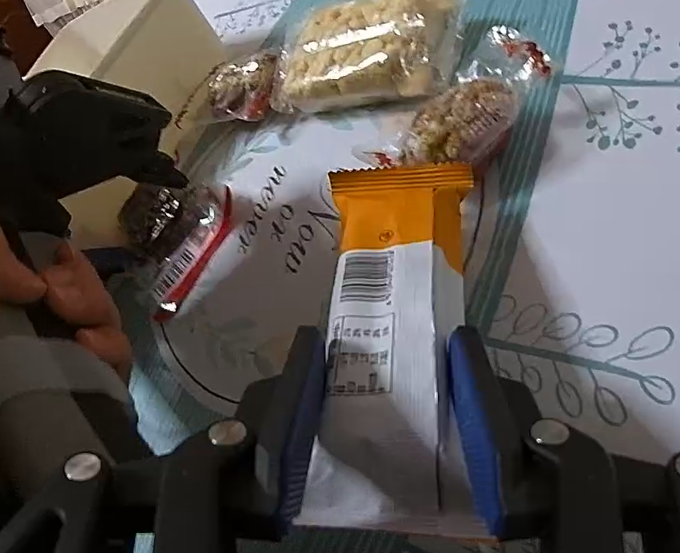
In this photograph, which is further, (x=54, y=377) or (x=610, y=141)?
(x=610, y=141)

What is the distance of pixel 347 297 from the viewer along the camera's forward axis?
130 mm

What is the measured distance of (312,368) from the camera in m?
0.10

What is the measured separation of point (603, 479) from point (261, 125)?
27.6 cm

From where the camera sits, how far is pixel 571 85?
19.5cm

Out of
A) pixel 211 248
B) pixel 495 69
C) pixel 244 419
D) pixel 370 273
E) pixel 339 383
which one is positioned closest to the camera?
pixel 244 419

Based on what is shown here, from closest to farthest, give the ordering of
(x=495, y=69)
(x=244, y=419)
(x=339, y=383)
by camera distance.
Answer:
(x=244, y=419) → (x=339, y=383) → (x=495, y=69)

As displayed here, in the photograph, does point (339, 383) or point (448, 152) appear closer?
point (339, 383)

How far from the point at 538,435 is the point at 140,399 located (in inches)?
8.89

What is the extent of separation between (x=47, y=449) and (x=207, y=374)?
134mm

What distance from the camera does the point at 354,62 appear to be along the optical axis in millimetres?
228

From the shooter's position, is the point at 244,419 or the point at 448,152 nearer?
the point at 244,419

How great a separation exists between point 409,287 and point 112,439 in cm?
8.4

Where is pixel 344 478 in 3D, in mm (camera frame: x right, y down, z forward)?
(0, 43, 98)

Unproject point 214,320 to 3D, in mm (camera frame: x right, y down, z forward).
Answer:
(-63, 23, 242)

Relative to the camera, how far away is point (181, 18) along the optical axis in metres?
0.29

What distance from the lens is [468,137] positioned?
0.588ft

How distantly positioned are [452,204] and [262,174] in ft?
0.50

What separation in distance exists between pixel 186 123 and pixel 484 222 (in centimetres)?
20.9

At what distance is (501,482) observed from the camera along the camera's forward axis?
68 mm

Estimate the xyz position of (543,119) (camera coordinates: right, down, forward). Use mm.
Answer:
(90, -69, 196)

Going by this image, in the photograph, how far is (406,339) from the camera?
0.12 meters

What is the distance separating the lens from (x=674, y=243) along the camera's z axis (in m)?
0.15
